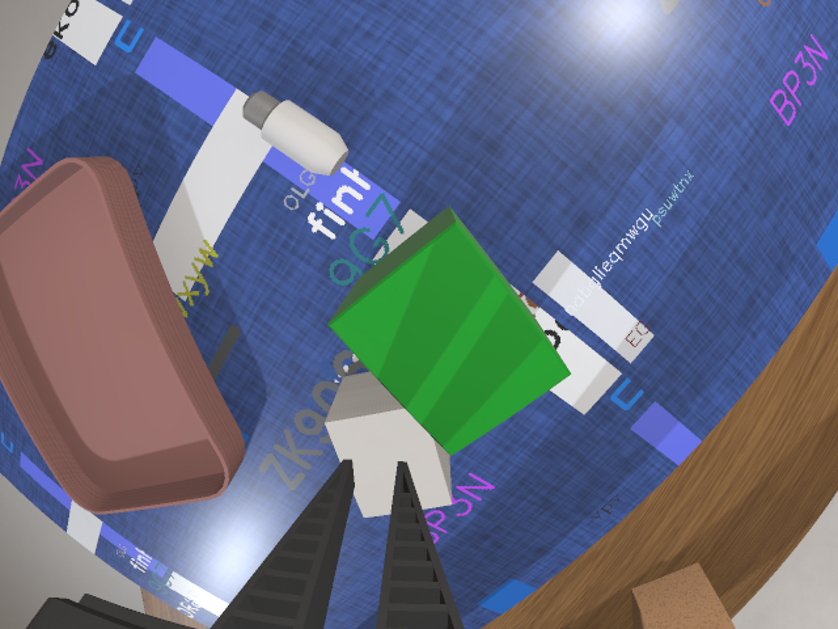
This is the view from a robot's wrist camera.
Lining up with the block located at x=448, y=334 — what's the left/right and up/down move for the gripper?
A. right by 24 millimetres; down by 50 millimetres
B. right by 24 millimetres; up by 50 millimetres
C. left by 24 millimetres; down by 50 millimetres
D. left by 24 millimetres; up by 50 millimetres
B
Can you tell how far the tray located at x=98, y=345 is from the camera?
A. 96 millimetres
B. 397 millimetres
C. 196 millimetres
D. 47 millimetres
C
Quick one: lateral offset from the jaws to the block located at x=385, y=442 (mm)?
Right by 1 millimetre.
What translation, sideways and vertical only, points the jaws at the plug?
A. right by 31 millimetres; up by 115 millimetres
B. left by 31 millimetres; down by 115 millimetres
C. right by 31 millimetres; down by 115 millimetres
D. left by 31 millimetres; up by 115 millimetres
D
